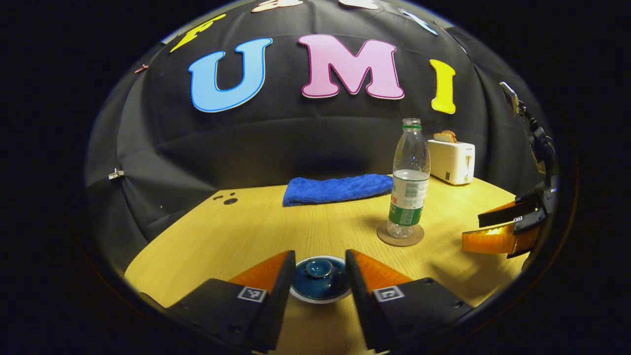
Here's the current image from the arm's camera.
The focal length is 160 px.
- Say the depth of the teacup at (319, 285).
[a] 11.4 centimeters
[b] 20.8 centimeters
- [a]
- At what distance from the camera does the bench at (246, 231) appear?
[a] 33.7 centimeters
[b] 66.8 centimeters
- [a]
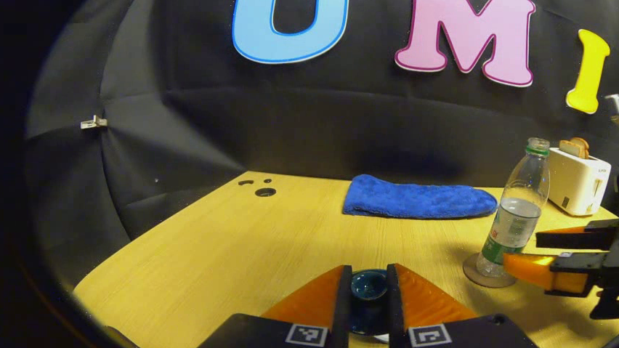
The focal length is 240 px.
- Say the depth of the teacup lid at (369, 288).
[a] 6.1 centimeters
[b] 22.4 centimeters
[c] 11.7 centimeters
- [c]
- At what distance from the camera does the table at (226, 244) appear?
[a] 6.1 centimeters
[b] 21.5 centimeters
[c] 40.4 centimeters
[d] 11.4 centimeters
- [c]
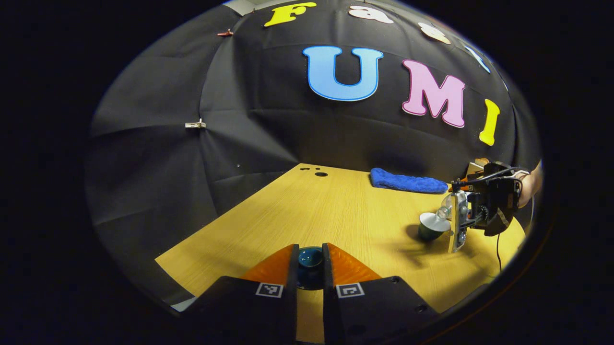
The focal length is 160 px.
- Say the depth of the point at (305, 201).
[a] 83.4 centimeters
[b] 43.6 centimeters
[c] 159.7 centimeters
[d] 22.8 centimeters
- [b]
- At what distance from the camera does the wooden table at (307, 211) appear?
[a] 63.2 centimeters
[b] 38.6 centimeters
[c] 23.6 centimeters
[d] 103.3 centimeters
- [b]
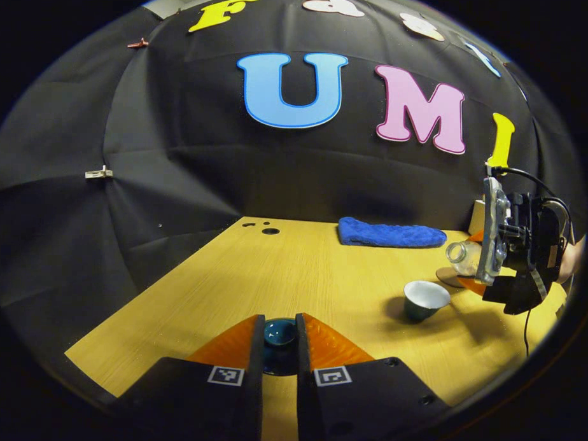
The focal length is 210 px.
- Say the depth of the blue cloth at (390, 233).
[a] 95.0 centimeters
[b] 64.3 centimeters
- [b]
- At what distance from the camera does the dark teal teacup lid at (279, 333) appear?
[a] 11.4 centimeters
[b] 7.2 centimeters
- [a]
